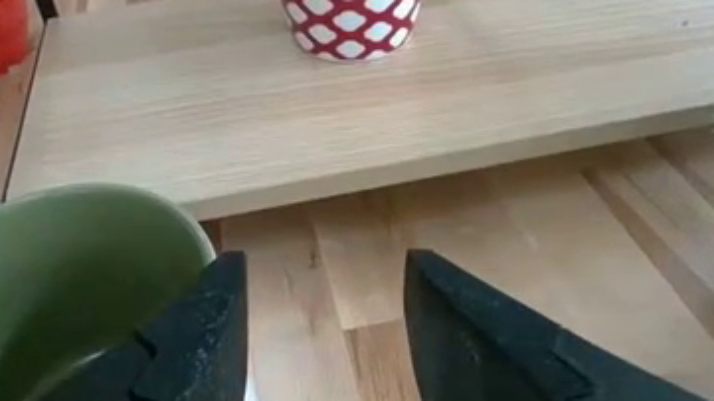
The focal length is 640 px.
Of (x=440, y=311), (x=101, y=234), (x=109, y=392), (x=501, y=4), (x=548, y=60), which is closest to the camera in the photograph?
(x=109, y=392)

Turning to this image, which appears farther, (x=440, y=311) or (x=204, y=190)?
(x=204, y=190)

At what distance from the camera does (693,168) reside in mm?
332

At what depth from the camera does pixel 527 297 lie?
0.907 feet

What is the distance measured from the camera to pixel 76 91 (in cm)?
31.5

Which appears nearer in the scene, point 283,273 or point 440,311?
point 440,311

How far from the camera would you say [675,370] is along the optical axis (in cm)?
25.4

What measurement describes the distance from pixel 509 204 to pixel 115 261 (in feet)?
0.609

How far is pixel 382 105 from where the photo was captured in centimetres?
30.2

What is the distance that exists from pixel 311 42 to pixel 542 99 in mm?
115

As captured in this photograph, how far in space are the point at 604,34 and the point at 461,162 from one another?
124 mm

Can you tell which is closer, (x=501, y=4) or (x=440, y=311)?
(x=440, y=311)

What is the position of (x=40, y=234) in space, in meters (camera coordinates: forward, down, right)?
(0.195, 0.011, -0.101)

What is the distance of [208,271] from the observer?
0.095 meters

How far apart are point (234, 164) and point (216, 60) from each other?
3.57 inches

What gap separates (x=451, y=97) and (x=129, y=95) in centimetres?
15.8

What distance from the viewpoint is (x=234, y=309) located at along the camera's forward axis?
0.083 m

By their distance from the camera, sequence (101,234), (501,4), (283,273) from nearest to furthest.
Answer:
(101,234), (283,273), (501,4)

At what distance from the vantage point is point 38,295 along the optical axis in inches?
8.23

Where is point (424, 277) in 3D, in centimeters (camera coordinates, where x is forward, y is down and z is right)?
(9.7, 1.1, 0.9)

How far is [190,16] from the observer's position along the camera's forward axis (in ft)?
1.225

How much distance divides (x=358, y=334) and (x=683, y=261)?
0.141m

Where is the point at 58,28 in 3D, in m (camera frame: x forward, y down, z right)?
(0.367, -0.105, -0.182)
